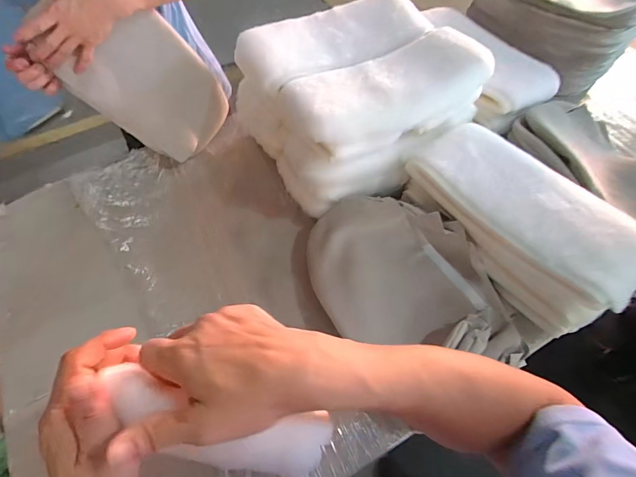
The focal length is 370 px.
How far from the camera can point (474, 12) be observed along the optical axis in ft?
3.981

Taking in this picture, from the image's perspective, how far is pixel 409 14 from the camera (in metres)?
0.939

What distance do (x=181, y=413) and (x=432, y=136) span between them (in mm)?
763

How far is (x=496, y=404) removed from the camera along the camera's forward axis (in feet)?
0.954

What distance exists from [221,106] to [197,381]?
914 mm

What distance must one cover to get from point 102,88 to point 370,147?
593 mm

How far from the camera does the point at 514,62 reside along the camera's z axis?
0.955 meters

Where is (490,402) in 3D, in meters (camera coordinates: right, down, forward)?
(0.139, 0.133, 0.291)

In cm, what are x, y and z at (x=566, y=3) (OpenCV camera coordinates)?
(64.8, -61.2, 97.8)

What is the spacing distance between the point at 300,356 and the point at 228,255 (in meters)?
0.660

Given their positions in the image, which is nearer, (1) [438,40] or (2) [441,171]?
(2) [441,171]

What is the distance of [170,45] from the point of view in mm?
856

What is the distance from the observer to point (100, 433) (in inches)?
10.49

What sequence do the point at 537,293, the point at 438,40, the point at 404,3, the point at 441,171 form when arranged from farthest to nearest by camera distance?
1. the point at 404,3
2. the point at 438,40
3. the point at 441,171
4. the point at 537,293

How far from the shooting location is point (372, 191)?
2.824ft

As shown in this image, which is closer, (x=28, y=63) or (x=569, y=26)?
(x=28, y=63)

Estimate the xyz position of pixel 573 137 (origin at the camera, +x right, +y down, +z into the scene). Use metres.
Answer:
(0.638, -0.251, 0.923)

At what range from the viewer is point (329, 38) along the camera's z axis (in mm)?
924

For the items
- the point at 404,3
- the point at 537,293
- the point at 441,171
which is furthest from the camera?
the point at 404,3

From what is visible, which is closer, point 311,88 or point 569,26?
point 311,88

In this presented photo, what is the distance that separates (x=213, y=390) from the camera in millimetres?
258

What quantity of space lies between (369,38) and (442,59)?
7.65 inches

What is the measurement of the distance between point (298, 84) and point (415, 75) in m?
0.261
